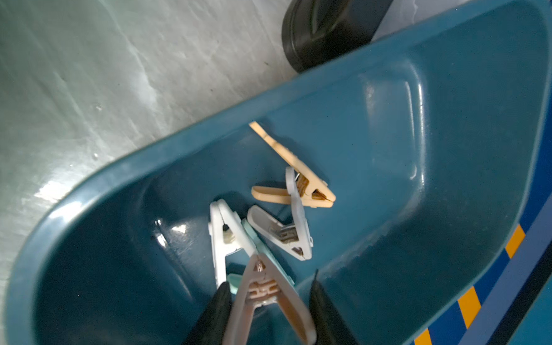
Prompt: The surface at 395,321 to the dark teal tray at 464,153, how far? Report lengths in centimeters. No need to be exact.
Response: roughly 13 centimeters

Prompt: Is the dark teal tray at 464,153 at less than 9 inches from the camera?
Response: yes

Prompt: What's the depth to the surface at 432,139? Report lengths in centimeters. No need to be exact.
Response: roughly 17 centimeters

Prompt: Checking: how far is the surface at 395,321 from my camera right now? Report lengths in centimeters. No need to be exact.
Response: roughly 14 centimeters

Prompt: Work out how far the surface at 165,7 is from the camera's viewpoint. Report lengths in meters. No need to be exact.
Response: roughly 0.10 meters

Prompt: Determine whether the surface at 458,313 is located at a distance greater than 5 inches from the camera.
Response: yes

